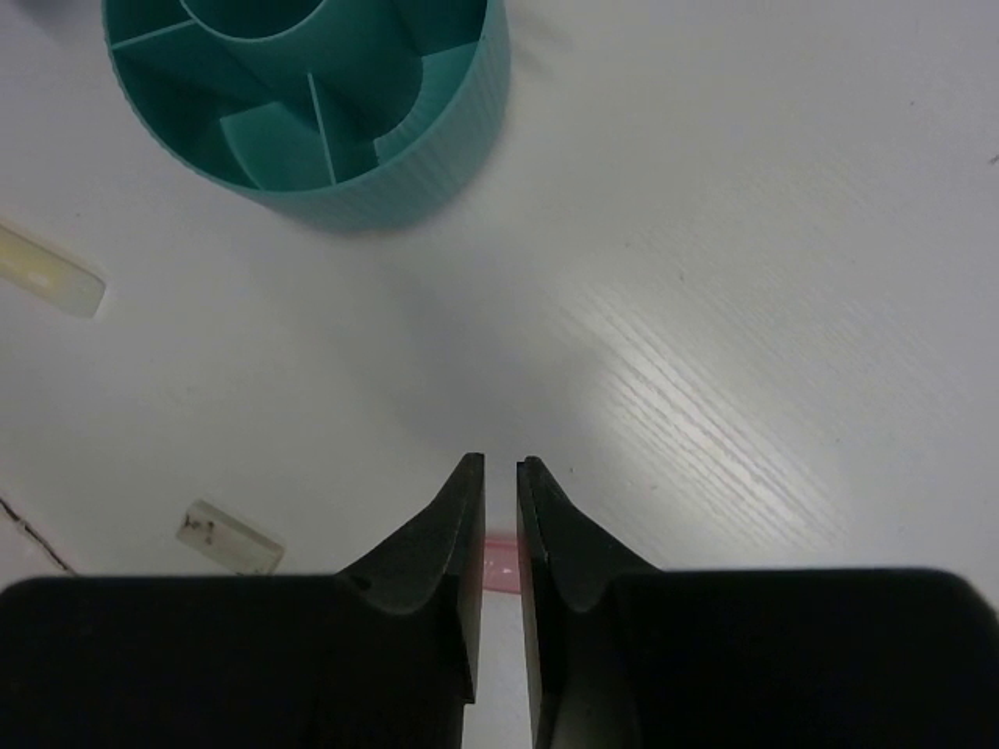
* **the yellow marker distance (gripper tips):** 32.9 cm
